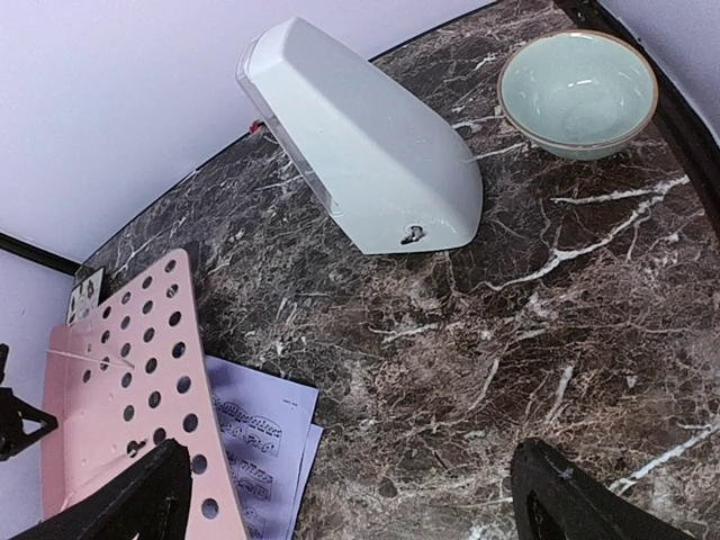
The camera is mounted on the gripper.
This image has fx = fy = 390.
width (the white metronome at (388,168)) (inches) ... 4
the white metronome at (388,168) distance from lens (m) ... 0.22
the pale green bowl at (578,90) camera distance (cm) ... 25
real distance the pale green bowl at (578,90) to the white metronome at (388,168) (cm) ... 18
